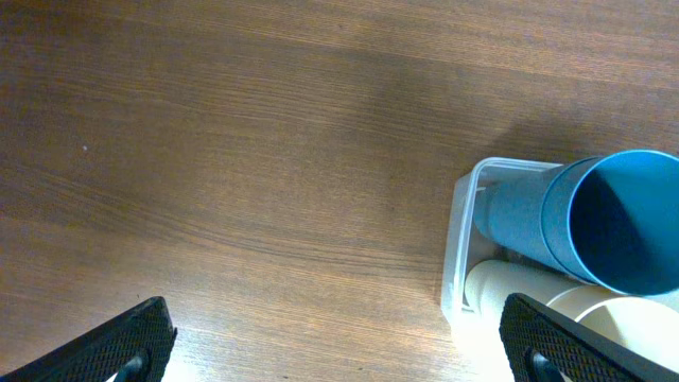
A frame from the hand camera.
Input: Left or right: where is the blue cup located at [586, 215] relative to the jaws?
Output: right
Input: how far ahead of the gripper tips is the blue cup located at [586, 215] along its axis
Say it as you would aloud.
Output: eighteen centimetres
